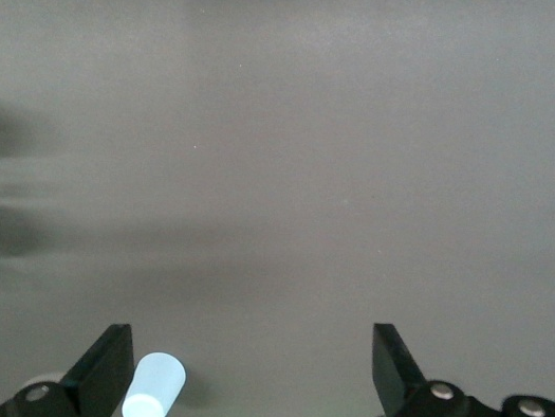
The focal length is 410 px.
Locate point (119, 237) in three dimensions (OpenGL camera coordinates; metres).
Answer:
(-0.224, -0.041, -0.580)

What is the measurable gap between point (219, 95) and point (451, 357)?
20.11 inches

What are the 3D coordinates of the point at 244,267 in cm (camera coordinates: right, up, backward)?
(-4.7, -8.4, -59.0)

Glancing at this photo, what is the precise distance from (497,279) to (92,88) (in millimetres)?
619

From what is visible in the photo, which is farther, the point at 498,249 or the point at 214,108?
the point at 498,249

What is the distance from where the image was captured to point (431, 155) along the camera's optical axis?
54.6 centimetres

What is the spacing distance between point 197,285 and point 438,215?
355mm

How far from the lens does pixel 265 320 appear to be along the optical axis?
0.611 metres

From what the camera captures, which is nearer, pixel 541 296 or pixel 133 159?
pixel 133 159

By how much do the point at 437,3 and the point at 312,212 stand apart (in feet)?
1.007

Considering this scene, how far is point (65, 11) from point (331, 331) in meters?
0.568

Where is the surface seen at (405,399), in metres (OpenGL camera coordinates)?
(0.035, -0.053, -0.115)

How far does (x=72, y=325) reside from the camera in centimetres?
61.7

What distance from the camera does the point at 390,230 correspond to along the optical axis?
0.573 metres

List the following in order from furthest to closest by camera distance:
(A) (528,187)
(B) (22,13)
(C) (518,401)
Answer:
(A) (528,187)
(B) (22,13)
(C) (518,401)

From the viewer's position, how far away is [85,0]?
1.638ft

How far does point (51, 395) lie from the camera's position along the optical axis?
0.105 m

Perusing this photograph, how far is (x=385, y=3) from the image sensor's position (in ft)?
1.633

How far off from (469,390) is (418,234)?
270 millimetres

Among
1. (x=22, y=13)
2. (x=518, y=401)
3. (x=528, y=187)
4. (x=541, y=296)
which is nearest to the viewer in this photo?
(x=518, y=401)

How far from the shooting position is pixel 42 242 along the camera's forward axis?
1.914 feet

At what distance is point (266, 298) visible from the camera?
60.3 cm

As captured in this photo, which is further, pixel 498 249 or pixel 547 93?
pixel 498 249
